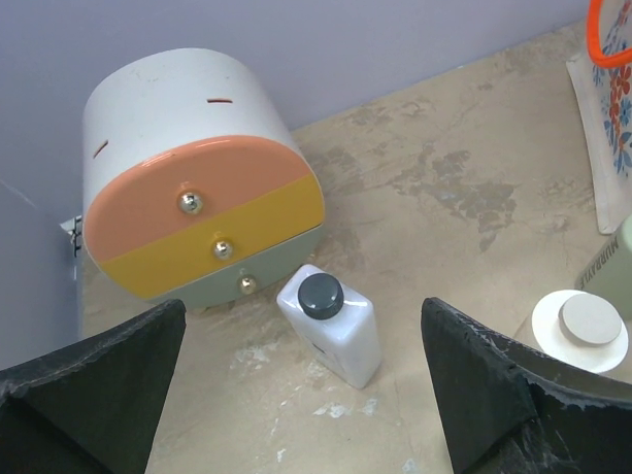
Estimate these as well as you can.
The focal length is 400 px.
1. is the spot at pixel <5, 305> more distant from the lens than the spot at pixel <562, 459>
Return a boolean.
true
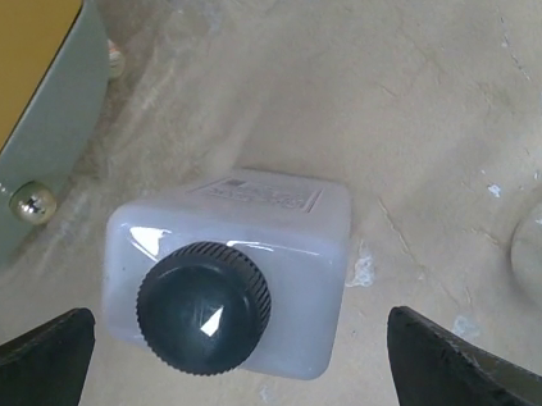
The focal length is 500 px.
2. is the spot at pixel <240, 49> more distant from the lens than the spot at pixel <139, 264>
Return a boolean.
true
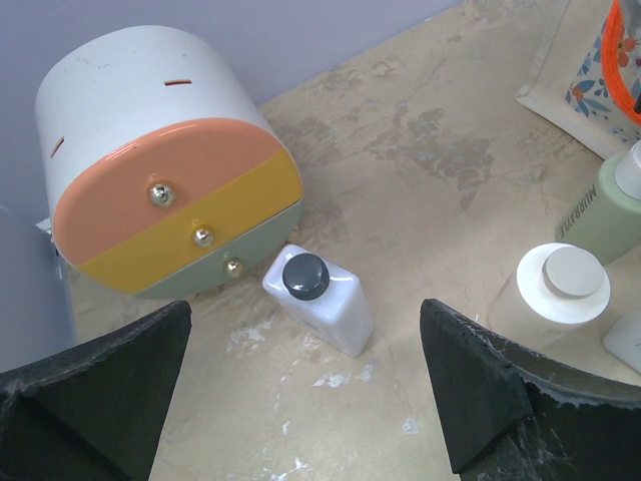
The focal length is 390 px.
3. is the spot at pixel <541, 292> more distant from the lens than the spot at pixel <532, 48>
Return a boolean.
false
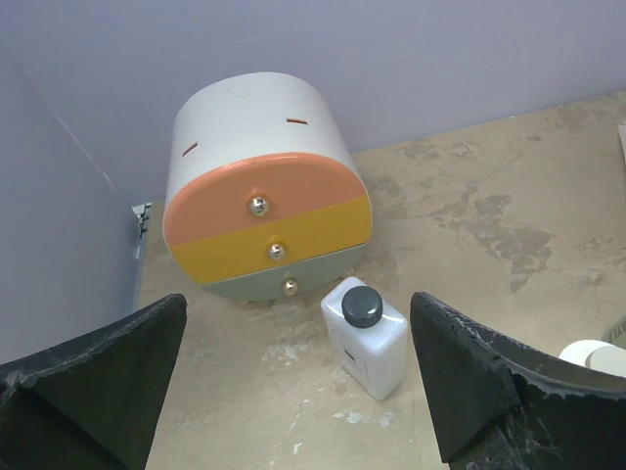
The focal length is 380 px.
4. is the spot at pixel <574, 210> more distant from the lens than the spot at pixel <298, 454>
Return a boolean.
true
